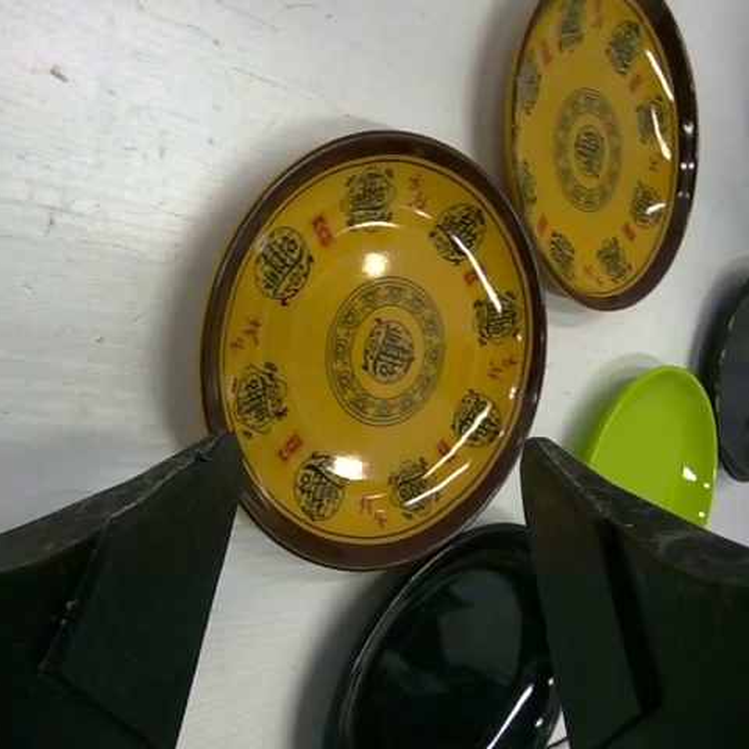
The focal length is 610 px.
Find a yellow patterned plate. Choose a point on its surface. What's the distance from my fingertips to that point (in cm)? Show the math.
Where the fingertips would meet: at (378, 449), depth: about 14.9 cm
Yellow patterned plate: at (375, 331), depth: about 22.0 cm
Ahead = object depth - fingertip depth = 22.0 - 14.9 = 7.1 cm
Right of the fingertips: about -0.4 cm
Down from the fingertips: about -3.4 cm
Total distance = sqrt(ahead^2 + right^2 + down^2) = sqrt(7.1^2 + (-0.4)^2 + (-3.4)^2) = 7.9 cm
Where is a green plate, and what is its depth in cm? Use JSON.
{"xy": [653, 445], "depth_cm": 35.5}
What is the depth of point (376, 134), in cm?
19.7
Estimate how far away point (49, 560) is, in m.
0.07
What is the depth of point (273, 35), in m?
0.18
